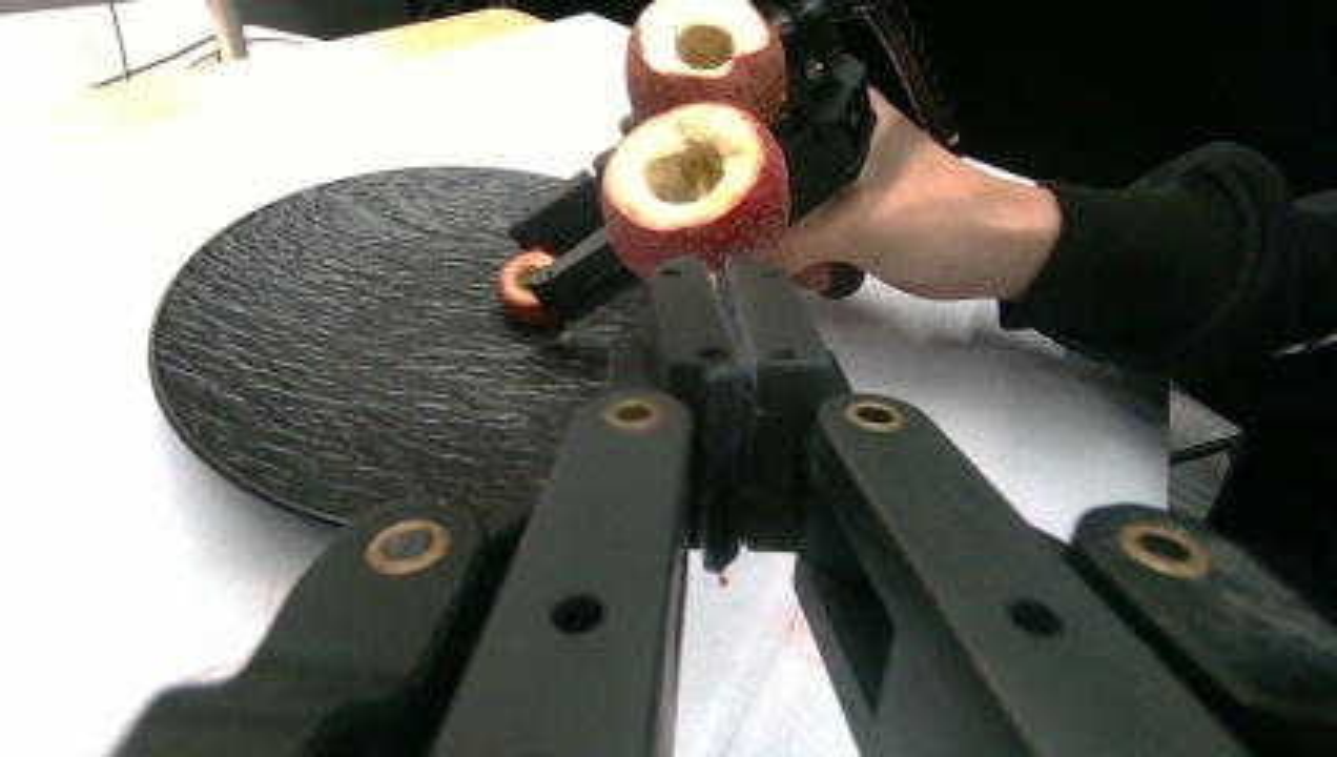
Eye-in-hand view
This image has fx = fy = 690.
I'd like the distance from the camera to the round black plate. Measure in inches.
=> around 9.4 inches
